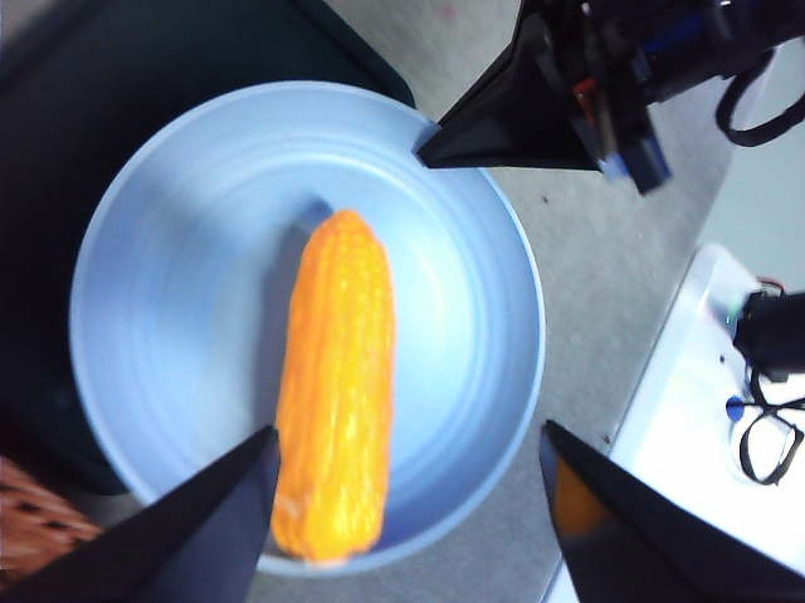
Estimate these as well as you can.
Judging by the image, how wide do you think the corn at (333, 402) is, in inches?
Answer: 1.8 inches.
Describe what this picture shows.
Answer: A wrist or gripper camera looks down at a yellow-orange ear of corn on a light blue plate, with a black robotic gripper reaching in from the upper right.
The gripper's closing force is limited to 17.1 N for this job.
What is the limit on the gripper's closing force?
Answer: 17.1 N
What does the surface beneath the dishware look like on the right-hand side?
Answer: Grey and speckled
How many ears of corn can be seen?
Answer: One
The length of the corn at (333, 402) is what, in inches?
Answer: 5.6 inches.
